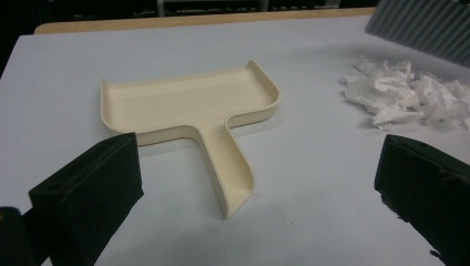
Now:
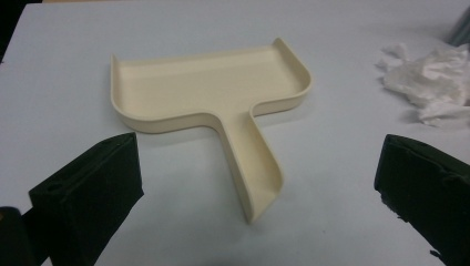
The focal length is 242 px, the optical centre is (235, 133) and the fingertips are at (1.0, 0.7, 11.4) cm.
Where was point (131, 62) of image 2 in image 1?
[119, 85]
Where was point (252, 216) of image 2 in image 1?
[227, 212]
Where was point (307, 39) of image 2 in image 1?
[277, 60]
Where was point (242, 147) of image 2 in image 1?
[219, 155]
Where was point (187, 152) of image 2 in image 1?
[171, 161]
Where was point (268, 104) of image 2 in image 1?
[242, 117]
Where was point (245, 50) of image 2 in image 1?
[222, 71]
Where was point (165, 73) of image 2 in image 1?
[150, 93]
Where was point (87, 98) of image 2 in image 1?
[78, 117]
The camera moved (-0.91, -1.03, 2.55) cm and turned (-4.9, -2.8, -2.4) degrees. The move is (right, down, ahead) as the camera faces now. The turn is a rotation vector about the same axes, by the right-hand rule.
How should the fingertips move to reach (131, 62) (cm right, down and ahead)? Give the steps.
Same point in image 1: (119, 85)
Lens distortion: small
Corrected for the turn = (119, 85) rotated by (4.9, 2.8, 2.4) degrees = (133, 60)
Shift in x = 133 - 131 = 2 px, too small to triangulate
Depth by eye ≈ 23.7 cm
Right of the camera = (x - centre x) * depth / focal length = (131 - 235) * 23.7 / 242 = -10.2 cm
Down from the camera = (y - centre y) * depth / focal length = (62 - 133) * 23.7 / 242 = -7.0 cm
From the fingertips = (right, down, depth) - fingertips = (-10.2, -7.0, 23.7) - (1.0, 0.7, 11.4) = (-11.2, -7.7, 12.3) cm
Between the fingers? no
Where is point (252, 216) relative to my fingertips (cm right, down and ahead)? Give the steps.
Same point in image 1: (227, 212)
Lens distortion: small
Corrected for the turn = (227, 212) rotated by (4.9, 2.8, 2.4) degrees = (236, 189)
Shift in y = 189 - 216 = -27 px
Pixels from centre = 189 - 133 = 56 px
Depth = (focal length * move down - pixels from centre * move ahead) / shift = (242 * (-1.03) - 56 * 2.55) / (-27) = (-249.26 - 142.8) / (-27) = -392.06 / (-27) = 14.5 cm
Right of the camera = (x - centre x) * depth / focal length = (252 - 235) * 14.5 / 242 = 1.0 cm
Down from the camera = (y - centre y) * depth / focal length = (216 - 133) * 14.5 / 242 = 5.0 cm
From the fingertips = (right, down, depth) - fingertips = (1.0, 5.0, 14.5) - (1.0, 0.7, 11.4) = (0.0, 4.3, 3.1) cm
Between the fingers? no
